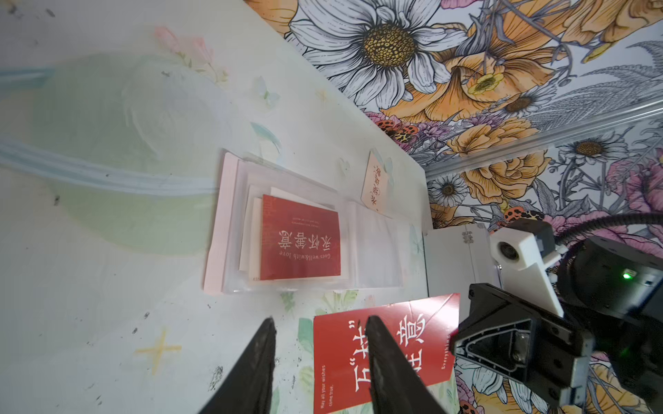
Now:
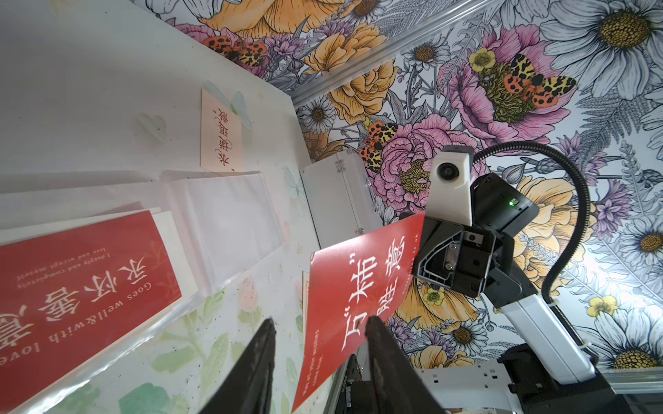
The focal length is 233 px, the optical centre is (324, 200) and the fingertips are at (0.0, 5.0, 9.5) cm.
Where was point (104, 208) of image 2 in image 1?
[321, 201]
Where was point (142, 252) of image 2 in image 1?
[331, 234]
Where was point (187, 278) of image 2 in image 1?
[345, 267]
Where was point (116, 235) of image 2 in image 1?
[323, 218]
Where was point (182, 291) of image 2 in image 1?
[341, 272]
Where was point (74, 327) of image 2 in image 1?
[301, 256]
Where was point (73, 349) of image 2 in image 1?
[298, 267]
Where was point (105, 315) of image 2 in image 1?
[311, 259]
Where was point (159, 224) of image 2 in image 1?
[340, 223]
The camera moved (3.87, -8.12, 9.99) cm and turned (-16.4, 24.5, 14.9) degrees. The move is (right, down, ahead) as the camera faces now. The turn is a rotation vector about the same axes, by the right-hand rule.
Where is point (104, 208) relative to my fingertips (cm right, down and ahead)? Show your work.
In image 1: (321, 201)
Lens distortion: small
Without the rotation = (321, 201) rotated by (16.4, -24.5, -14.9) degrees = (203, 144)
Disparity in x = 203 − 104 = 99 px
Pixels from centre = 203 − 324 = -121 px
Depth = (focal length × move right − pixels from centre × move ahead) ÷ disparity = (233 × 3.87 − (-121) × 9.99) ÷ 99 = (901.71 − (-1208.79)) ÷ 99 = 2110.5 ÷ 99 = 21.3 cm
Right of the camera = (x − centre x) × depth ÷ focal length = (104 − 324) × 21.3 ÷ 233 = -20.1 cm
Down from the camera = (y − centre y) × depth ÷ focal length = (208 − 200) × 21.3 ÷ 233 = 0.7 cm
Offset = (right, down, depth) − fingertips = (-20.1, 0.7, 21.3) − (0.0, 5.0, 9.5) = (-20.1, -4.3, 11.8) cm
Is that point where the fingertips would close? no
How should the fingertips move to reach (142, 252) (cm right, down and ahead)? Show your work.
In image 1: (331, 234)
Lens distortion: small
Without the rotation = (331, 234) rotated by (16.4, -24.5, -14.9) degrees = (227, 177)
Disparity in x = 227 − 142 = 85 px
Pixels from centre = 227 − 324 = -97 px
Depth = (focal length × move right − pixels from centre × move ahead) ÷ disparity = (233 × 3.87 − (-97) × 9.99) ÷ 85 = (901.71 − (-969.03)) ÷ 85 = 1870.74 ÷ 85 = 22.0 cm
Right of the camera ≈ -17.2 cm
Down from the camera ≈ 4.6 cm
Offset = (right, down, depth) − fingertips = (-17.2, 4.6, 22.0) − (0.0, 5.0, 9.5) = (-17.2, -0.4, 12.5) cm
Is that point where the fingertips would close? no
